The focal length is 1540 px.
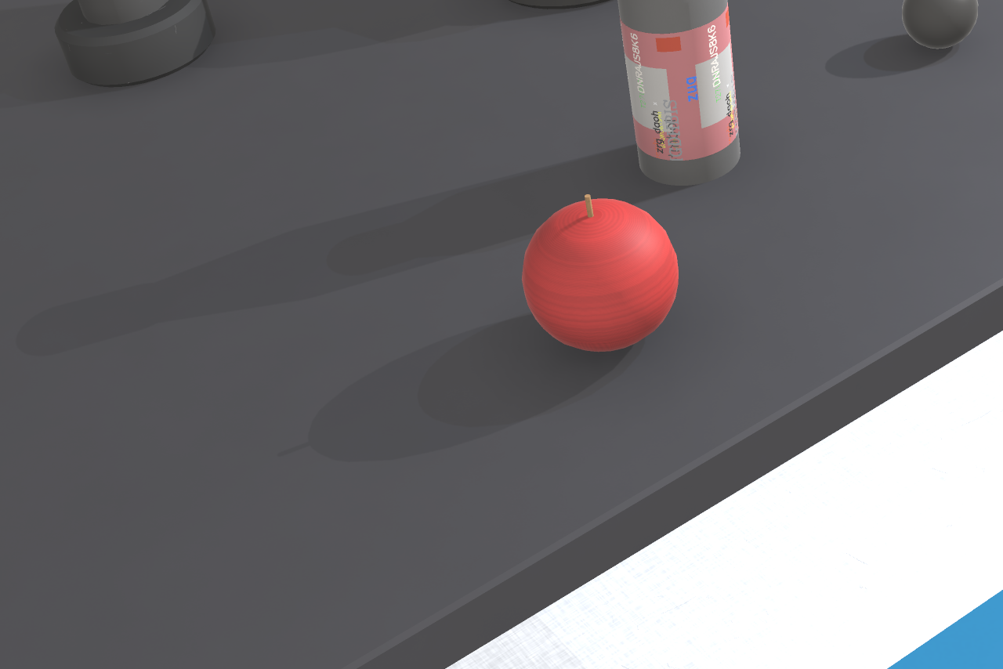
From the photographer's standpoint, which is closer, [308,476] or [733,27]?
[308,476]

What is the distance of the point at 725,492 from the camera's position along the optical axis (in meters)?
0.64

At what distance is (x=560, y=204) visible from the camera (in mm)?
781

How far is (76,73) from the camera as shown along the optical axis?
977mm

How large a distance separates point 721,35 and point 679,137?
0.177 ft

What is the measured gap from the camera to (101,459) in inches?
26.86

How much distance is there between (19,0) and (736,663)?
0.82m

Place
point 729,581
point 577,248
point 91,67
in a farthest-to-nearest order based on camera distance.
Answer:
point 729,581 → point 91,67 → point 577,248

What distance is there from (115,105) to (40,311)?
212 millimetres

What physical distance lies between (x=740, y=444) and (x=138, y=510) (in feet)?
0.83

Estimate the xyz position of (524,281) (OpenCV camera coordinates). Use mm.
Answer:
(10, -23, 668)

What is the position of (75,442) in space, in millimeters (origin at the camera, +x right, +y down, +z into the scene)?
(-192, 49, 695)

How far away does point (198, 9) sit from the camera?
973 millimetres

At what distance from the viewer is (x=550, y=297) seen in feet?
2.13

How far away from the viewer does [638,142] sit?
0.78 m

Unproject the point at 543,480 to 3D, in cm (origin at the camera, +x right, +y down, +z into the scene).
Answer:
(1.7, 5.9, 62.4)

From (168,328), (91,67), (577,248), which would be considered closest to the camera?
(577,248)

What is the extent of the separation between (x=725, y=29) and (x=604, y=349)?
0.18m

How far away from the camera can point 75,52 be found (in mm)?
962

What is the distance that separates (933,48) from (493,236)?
10.72 inches

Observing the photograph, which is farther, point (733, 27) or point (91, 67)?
point (91, 67)

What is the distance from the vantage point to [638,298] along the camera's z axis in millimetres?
645

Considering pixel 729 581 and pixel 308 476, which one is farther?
pixel 729 581
